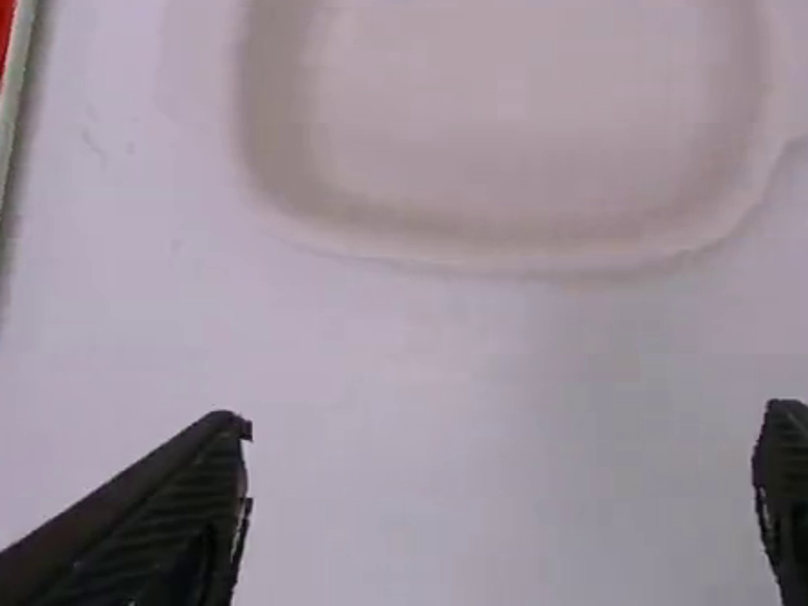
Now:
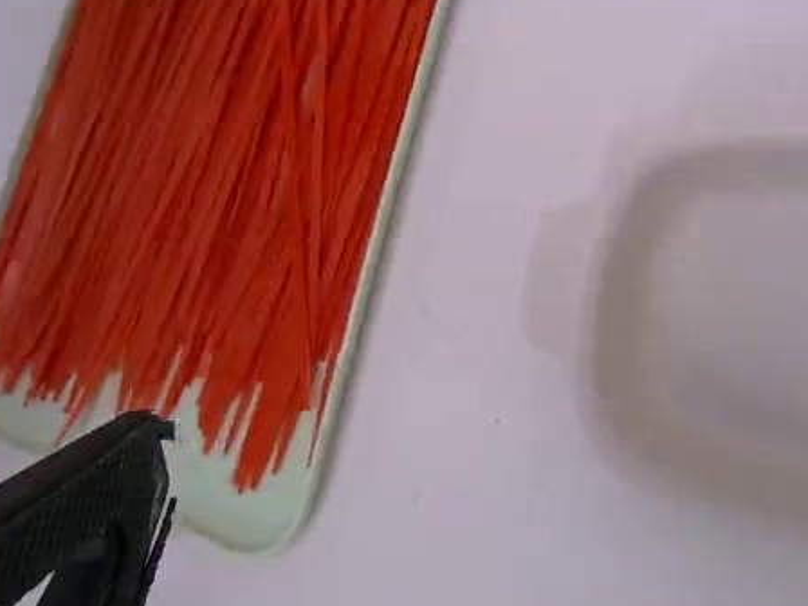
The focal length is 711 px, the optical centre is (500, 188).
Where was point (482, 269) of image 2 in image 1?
[143, 82]
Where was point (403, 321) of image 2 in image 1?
[61, 154]
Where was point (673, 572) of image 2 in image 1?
[367, 348]
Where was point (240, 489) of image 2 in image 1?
out of view
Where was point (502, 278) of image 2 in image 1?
[165, 88]
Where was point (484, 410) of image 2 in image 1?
[159, 229]
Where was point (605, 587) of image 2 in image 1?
[301, 380]
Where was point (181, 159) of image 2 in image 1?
out of view
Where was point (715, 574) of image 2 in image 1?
[407, 340]
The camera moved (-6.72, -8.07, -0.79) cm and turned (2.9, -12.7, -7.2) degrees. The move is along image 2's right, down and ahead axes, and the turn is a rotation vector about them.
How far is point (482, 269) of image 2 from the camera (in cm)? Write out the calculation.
In image 1: (143, 82)
Lens distortion: small
With the camera's turn undone = (143, 82) rotated by (-2.9, 12.7, 7.2) degrees = (337, 95)
Disparity in y = 95 - 269 = -174 px
Pixels from centre = 95 - 188 = -93 px
Depth = (focal length * move down - pixels from centre * move ahead) / disparity = (711 * (-8.07) - (-93) * (-0.79)) / (-174) = (-5737.77 - 73.47) / (-174) = -5811.24 / (-174) = 33.4 cm
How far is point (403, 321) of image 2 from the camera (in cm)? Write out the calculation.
In image 1: (61, 154)
Lens distortion: small
With the camera's turn undone = (61, 154) rotated by (-2.9, 12.7, 7.2) degrees = (260, 152)
Disparity in y = 152 - 321 = -169 px
Pixels from centre = 152 - 188 = -36 px
Depth = (focal length * move down - pixels from centre * move ahead) / disparity = (711 * (-8.07) - (-36) * (-0.79)) / (-169) = (-5737.77 - 28.44) / (-169) = -5766.21 / (-169) = 34.1 cm
